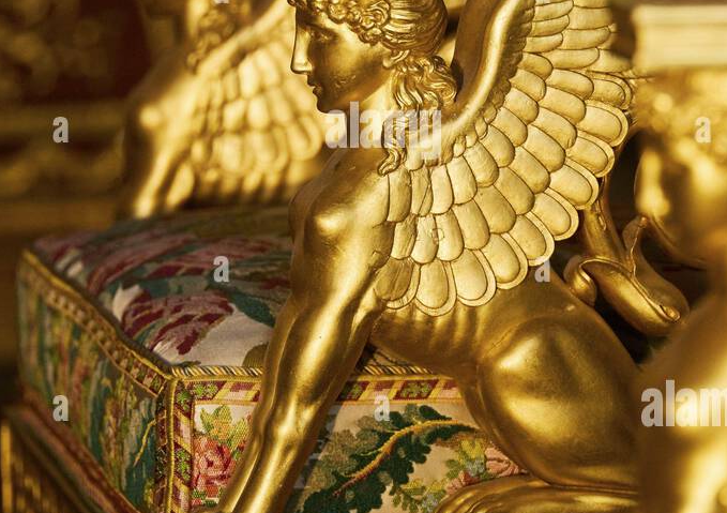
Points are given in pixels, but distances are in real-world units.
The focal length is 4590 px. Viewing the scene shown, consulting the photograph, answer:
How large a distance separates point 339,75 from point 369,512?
471 mm

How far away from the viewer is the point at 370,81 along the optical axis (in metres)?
4.17

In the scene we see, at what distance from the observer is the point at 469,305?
4.24 m

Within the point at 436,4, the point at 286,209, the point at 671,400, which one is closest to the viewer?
the point at 671,400

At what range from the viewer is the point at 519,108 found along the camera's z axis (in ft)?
13.9

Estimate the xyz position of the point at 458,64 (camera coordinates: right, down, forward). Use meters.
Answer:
(0.09, -0.18, 4.29)

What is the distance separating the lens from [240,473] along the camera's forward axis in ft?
13.9

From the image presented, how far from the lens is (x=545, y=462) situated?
4.28 meters

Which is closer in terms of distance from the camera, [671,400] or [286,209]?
[671,400]

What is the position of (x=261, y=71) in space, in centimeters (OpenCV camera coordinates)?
(-13, -24, 597)

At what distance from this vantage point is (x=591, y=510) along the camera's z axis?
169 inches

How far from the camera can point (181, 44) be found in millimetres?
6072

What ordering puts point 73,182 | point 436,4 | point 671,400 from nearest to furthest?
point 671,400 → point 436,4 → point 73,182

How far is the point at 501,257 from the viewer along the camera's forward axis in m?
4.24

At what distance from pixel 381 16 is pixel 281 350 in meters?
0.33

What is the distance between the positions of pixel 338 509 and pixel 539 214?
36 cm

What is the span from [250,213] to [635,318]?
1319 mm

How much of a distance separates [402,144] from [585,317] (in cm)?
28

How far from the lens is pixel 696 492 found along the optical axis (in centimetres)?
313

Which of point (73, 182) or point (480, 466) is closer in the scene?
point (480, 466)

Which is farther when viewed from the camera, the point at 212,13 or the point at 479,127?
the point at 212,13

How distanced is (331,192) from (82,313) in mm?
1100

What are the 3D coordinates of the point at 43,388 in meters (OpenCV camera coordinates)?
(-0.40, 0.16, 5.74)
